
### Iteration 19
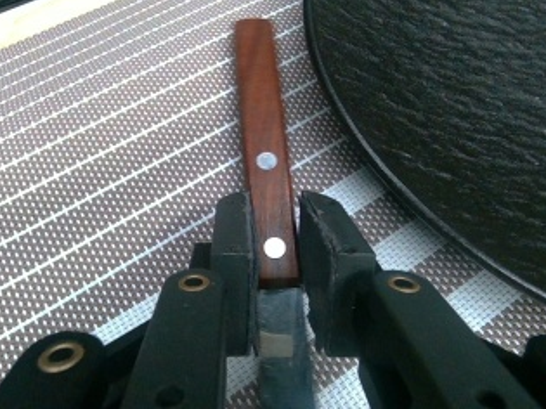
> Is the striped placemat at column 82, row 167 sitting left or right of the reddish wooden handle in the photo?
left
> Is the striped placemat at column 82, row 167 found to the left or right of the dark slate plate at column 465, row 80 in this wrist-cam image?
left

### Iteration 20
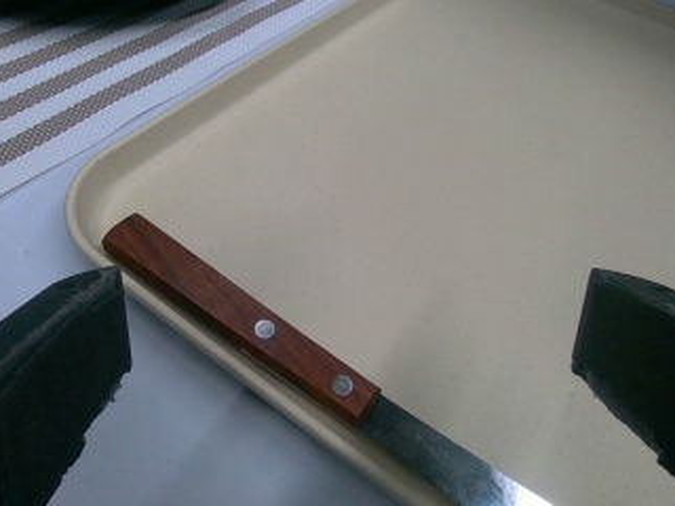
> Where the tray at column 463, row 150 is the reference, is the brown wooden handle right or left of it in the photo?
left
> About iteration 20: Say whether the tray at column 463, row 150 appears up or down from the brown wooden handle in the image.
up
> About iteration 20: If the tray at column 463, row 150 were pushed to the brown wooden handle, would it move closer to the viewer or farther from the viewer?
closer
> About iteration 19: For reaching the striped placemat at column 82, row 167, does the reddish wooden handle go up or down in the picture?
down
